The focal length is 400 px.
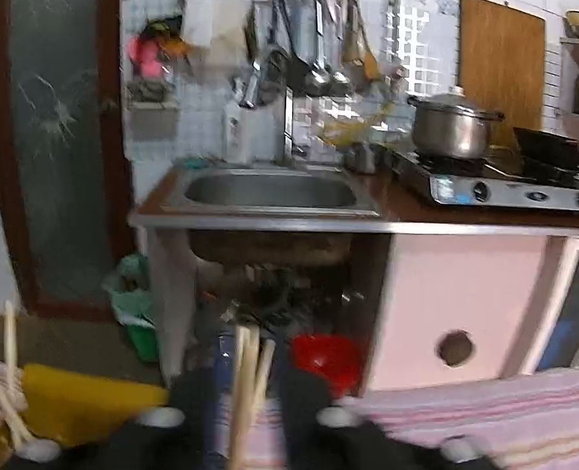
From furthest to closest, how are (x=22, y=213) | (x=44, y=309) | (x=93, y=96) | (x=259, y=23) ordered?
(x=44, y=309), (x=22, y=213), (x=93, y=96), (x=259, y=23)

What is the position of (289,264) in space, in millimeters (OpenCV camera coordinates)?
(1, 74, 1030)

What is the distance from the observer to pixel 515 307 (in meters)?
1.146

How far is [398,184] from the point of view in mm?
1212

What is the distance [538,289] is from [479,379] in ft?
1.274

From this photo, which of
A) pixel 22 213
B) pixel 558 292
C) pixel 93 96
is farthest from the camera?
pixel 22 213

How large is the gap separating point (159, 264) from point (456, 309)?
2.735 ft

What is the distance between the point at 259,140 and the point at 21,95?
968 mm

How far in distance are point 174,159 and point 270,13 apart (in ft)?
2.014

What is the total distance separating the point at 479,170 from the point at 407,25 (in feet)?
1.956

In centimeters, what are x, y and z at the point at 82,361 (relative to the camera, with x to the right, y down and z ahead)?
(-81.3, 51.0, 139.6)

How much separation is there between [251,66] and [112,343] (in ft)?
4.002

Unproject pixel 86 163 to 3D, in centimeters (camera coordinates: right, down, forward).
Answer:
(-77.4, -27.8, 139.1)

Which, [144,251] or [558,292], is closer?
[558,292]

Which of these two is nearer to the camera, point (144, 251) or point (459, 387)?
point (459, 387)

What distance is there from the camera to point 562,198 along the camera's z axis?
101.5 centimetres

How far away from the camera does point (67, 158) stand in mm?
1378

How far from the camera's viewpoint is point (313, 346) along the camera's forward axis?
1217mm

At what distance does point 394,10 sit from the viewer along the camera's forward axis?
4.007ft

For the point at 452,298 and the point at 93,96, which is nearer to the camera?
the point at 452,298

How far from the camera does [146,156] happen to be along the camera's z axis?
4.523 ft

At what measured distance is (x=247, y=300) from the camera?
55.73 inches

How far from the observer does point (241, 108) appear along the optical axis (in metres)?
1.284
